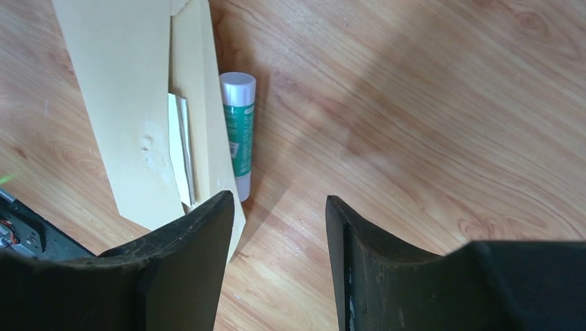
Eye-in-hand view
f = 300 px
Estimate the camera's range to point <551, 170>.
13.1 cm.
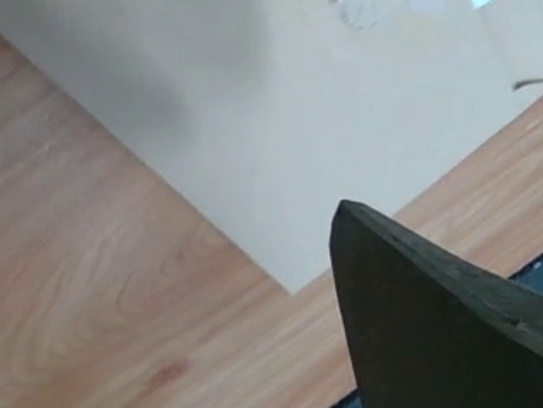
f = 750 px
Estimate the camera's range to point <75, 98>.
14.8 cm.
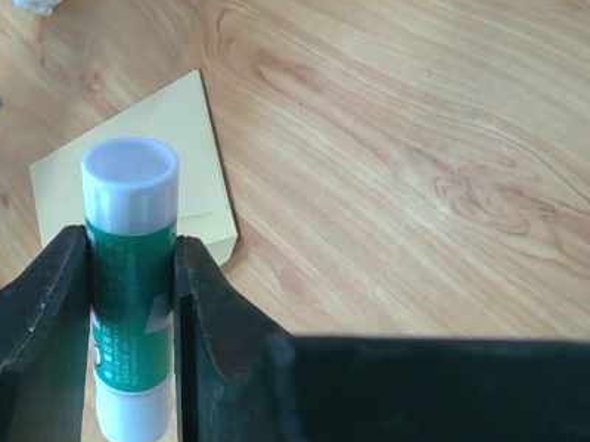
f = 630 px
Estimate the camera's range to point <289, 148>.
36.8 cm.
